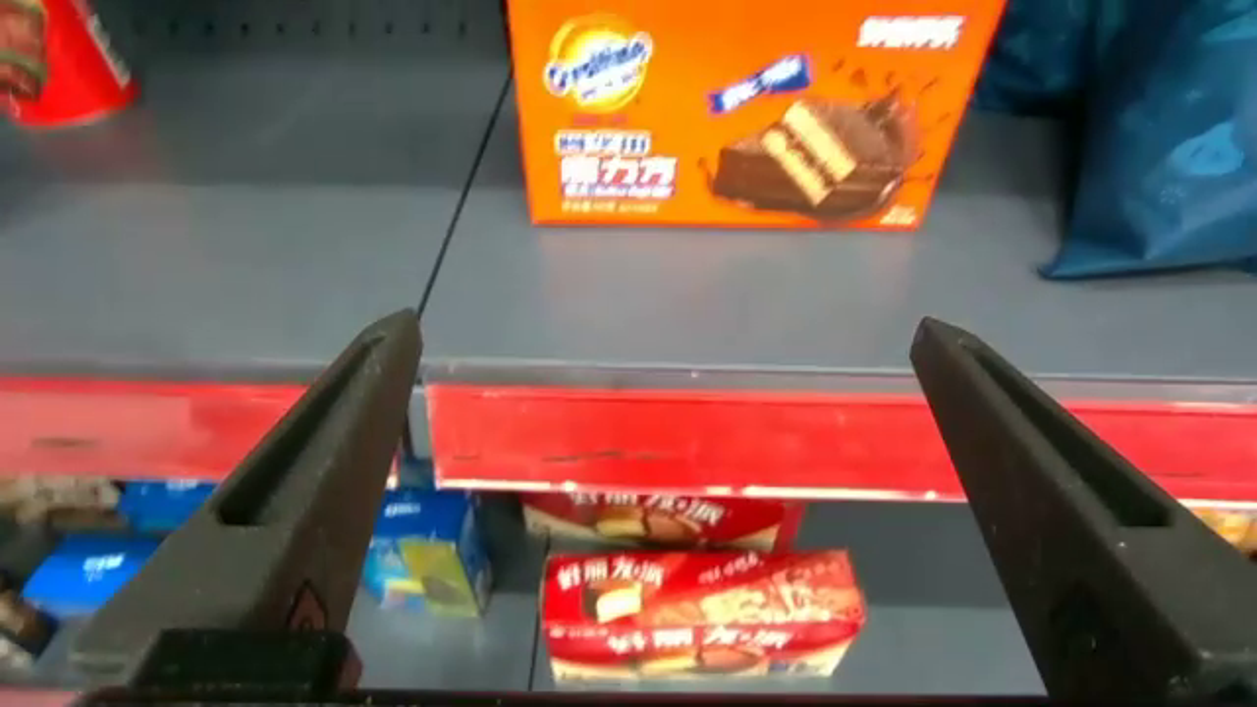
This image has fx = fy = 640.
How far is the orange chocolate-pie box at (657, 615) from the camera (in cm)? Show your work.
Actual size ≈ 23.6 cm
Opposite edges: (542, 618), (864, 611)
Size in the image = √((864 - 542)² + (618 - 611)²) = 322 px
Distance = focal length · actual size / size in the image = 640 · 23.6 / 322 = 46.9 cm
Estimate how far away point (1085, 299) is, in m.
0.253
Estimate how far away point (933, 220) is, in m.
0.293
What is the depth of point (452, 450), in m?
0.242
